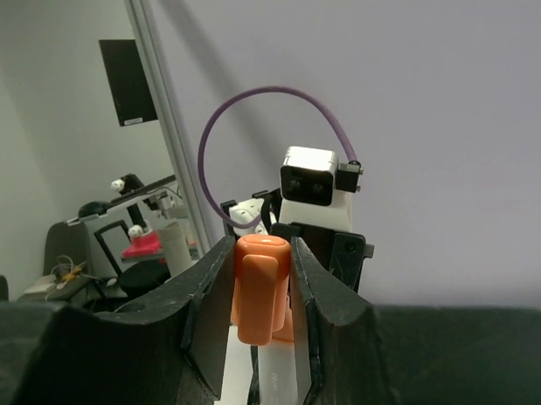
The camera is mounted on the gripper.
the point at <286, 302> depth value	0.15 m
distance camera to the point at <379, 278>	0.78 m
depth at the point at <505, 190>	0.67 m
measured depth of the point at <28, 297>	2.57 m
